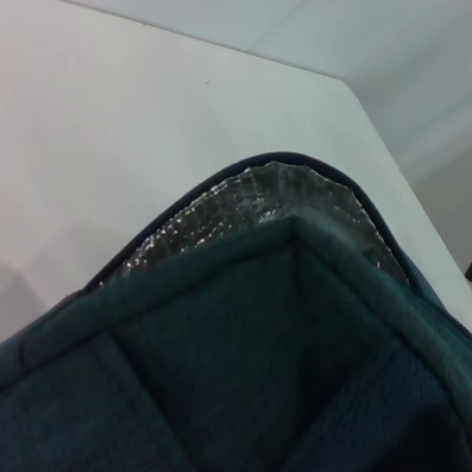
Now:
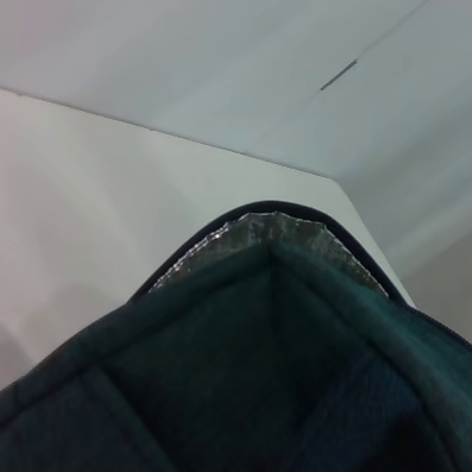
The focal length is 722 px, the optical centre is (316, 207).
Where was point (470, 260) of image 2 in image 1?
out of view
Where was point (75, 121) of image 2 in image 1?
[62, 16]
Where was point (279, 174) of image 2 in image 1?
[285, 74]
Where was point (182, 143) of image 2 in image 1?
[179, 40]
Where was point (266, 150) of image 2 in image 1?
[270, 48]
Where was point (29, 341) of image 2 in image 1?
[16, 246]
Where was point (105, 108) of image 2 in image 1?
[94, 2]
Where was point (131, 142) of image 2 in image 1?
[124, 39]
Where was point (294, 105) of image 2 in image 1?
out of view
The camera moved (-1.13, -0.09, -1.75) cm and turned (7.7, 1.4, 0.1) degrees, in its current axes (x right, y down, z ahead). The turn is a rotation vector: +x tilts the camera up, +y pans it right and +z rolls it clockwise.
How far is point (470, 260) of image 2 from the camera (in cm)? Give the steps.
Match in image 1: out of view, so can't triangulate
Depth ≈ 161.9 cm
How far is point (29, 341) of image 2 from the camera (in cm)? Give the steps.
Match in image 1: (16, 246)
Lens distortion: small
With the camera's turn undone = (16, 246) rotated by (-7.7, -1.4, -0.1) degrees = (-10, 346)
Shift in x = -10 − 29 = -39 px
Pixels from centre = -10 − 316 = -326 px
Depth = (focal length × move right − pixels from centre × move ahead) / shift = (722 × (-1.13) − (-326) × (-1.75)) / (-39) = (-815.86 − 570.5) / (-39) = -1386.36 / (-39) = 35.5 cm
